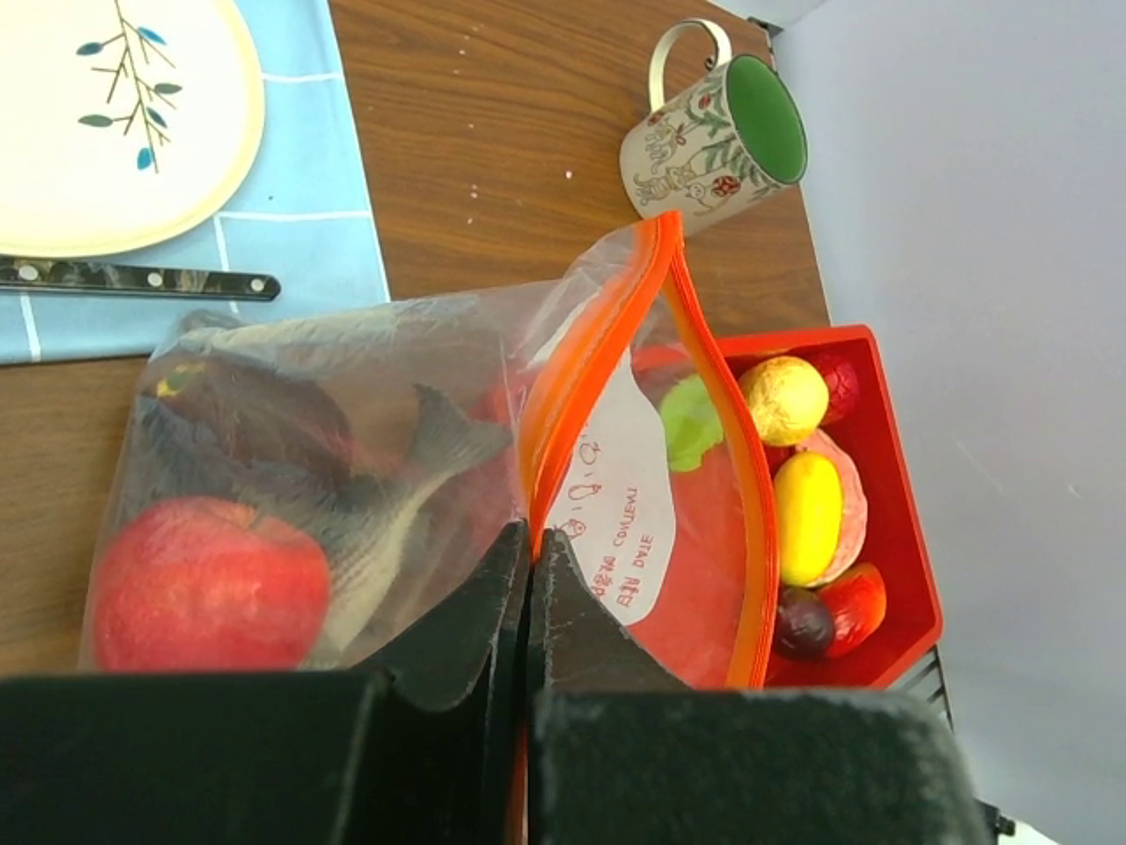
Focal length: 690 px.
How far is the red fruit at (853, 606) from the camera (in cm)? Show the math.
True size ≈ 6.3 cm
Edge pixels: (849, 570), (858, 644)
Size in the image = √((858 - 849)² + (644 - 570)²) = 75 px
Distance from the camera = focal length · true size / size in the image = 690 · 6.3 / 75 = 58.0 cm
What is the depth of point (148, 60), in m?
0.330
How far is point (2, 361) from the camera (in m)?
0.279
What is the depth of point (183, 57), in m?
0.340
